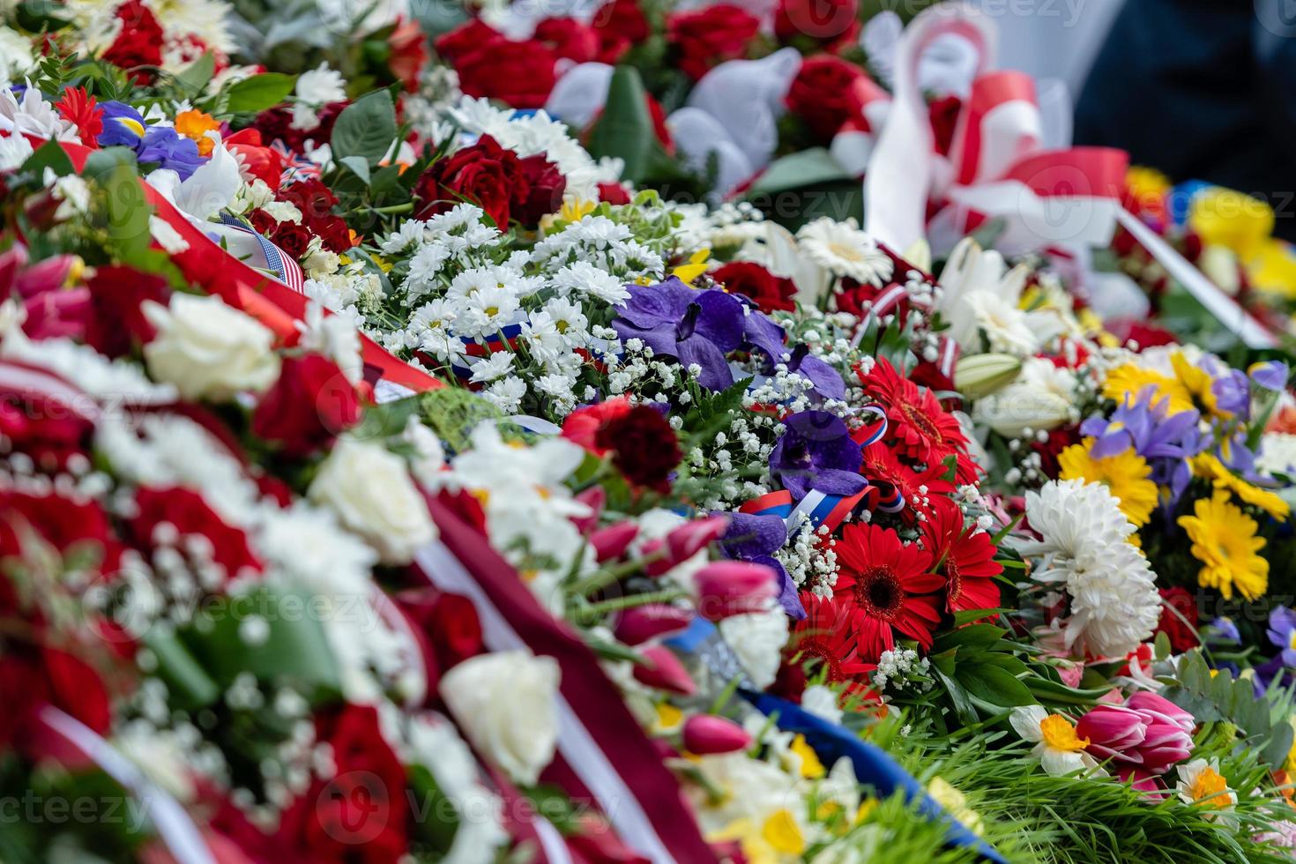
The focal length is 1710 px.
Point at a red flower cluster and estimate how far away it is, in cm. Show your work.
Pixel: (493, 184)
Edges: (419, 180), (565, 188)
Span in the image = √((565 - 419)² + (188 - 180)²) = 146 px
Real span ≈ 9.9 cm
Distance from the camera = focal length · real span / span in the image = 1710 · 9.9 / 146 = 116.0 cm
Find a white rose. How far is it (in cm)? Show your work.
Pixel: (209, 348)
Edges: (144, 314), (278, 372)
Span in the image = √((278 - 144)² + (372 - 314)²) = 146 px
Real span ≈ 6.6 cm
Distance from the camera = focal length · real span / span in the image = 1710 · 6.6 / 146 = 77.3 cm
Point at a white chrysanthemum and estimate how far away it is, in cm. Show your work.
Pixel: (1092, 568)
Edges: (1053, 482), (1130, 651)
Span in the image = √((1130 - 1053)² + (651 - 482)²) = 186 px
Real span ≈ 11.9 cm
Distance from the camera = focal length · real span / span in the image = 1710 · 11.9 / 186 = 109.4 cm
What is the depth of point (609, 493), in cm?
87.6
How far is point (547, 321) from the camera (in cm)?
100.3
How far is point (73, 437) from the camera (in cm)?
75.0
